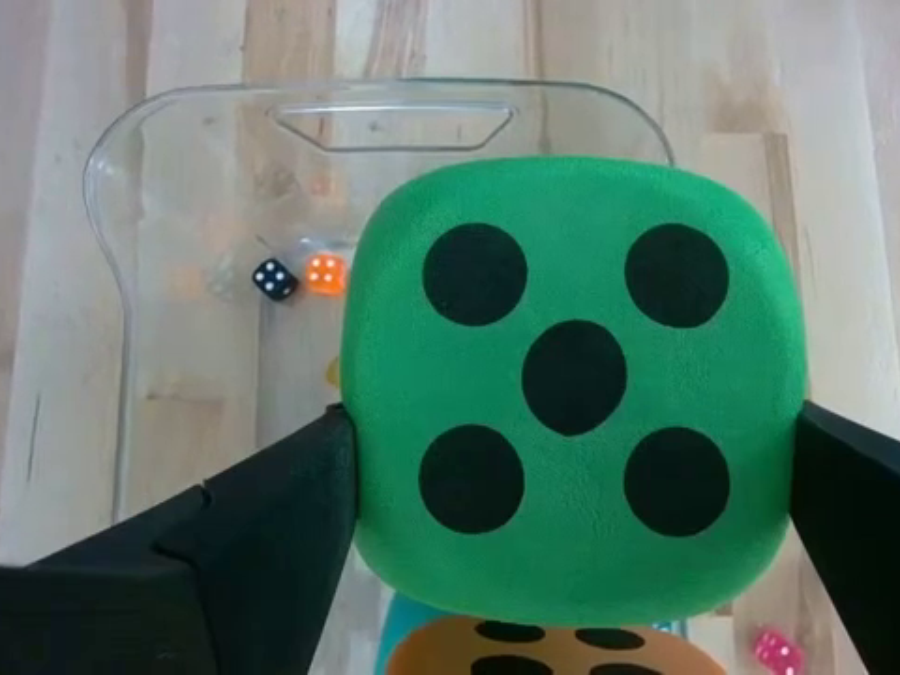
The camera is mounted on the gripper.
The arm sets a ruler down so it separates the orange die seen at (325, 269) from the green die seen at (574, 349). Which side of the ruler is the green die seen at (574, 349) on in the image, left or right? -> right
If the arm drove the camera straight at either of the green die seen at (574, 349) or the orange die seen at (325, 269) at the same speed, which would leave more time to stop before impact? -> the orange die
Suppose a gust pushed the orange die seen at (325, 269) leftward in the camera's view. Would that bring it nearer to the green die seen at (574, 349) side to side? -> no
